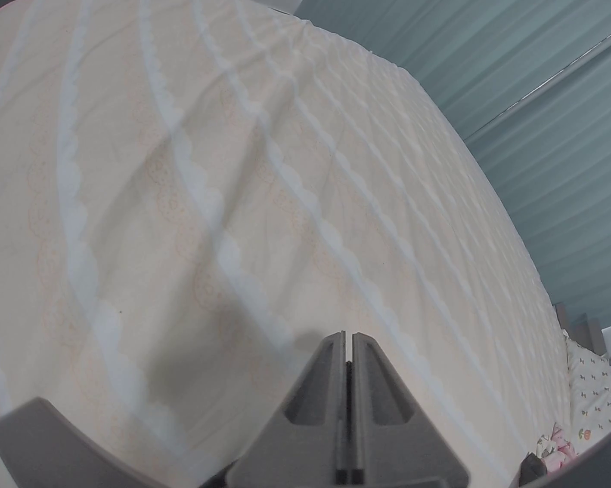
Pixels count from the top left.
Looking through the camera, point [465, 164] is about 0.553 metres away.
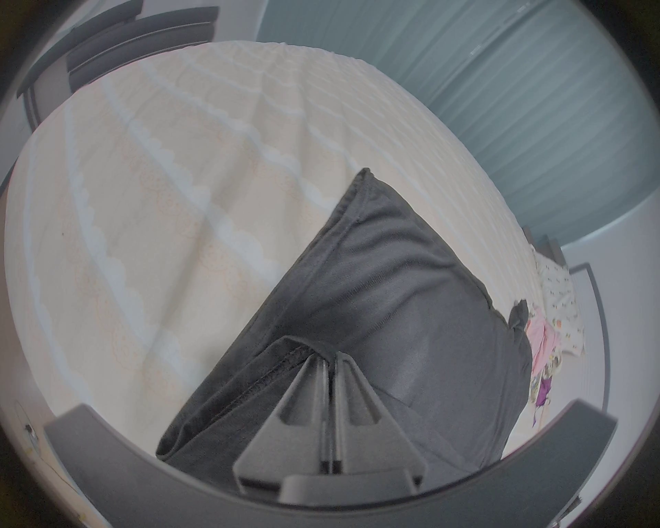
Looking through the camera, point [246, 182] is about 0.123 metres away.
